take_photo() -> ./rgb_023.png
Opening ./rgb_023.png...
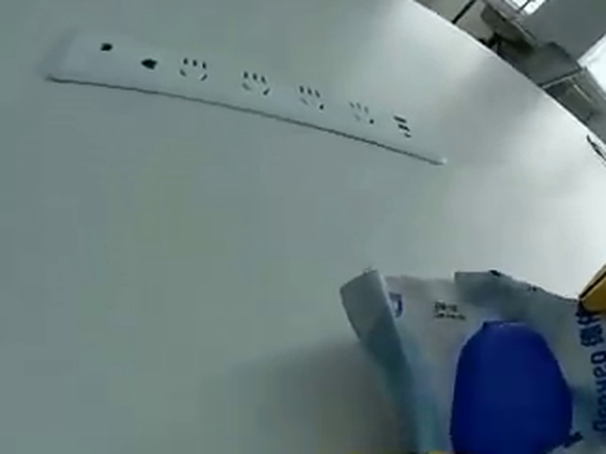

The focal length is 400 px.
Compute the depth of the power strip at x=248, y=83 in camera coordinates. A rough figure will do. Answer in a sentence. It's roughly 25 cm from the lens.
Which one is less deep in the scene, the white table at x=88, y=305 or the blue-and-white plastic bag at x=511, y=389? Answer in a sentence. Pretty sure it's the white table.
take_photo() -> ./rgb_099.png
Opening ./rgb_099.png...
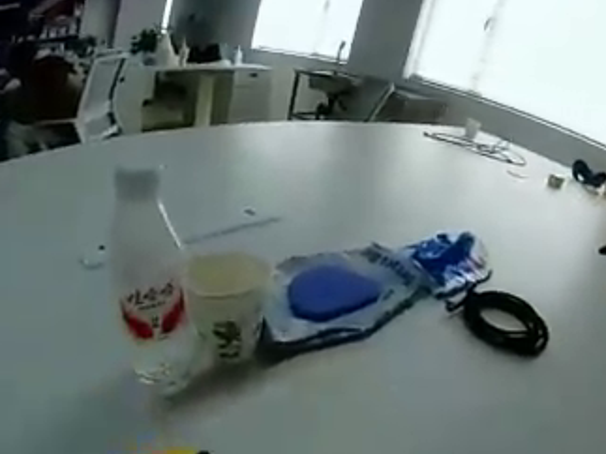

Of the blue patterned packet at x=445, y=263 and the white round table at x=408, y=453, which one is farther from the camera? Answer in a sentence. The blue patterned packet is deeper.
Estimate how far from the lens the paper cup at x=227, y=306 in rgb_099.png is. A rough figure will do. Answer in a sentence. It's roughly 29 cm from the lens.
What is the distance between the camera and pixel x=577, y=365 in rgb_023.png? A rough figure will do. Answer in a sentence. It's 19 cm away.
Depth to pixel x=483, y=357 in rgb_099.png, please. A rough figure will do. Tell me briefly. 36 cm, roughly.
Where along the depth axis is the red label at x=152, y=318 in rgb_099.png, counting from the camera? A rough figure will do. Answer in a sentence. It's roughly 25 cm from the lens.
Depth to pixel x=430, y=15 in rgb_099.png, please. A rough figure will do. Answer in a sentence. It's about 261 cm away.
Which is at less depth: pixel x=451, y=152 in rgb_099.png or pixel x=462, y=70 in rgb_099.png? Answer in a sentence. It looks like pixel x=451, y=152 in rgb_099.png is nearer.
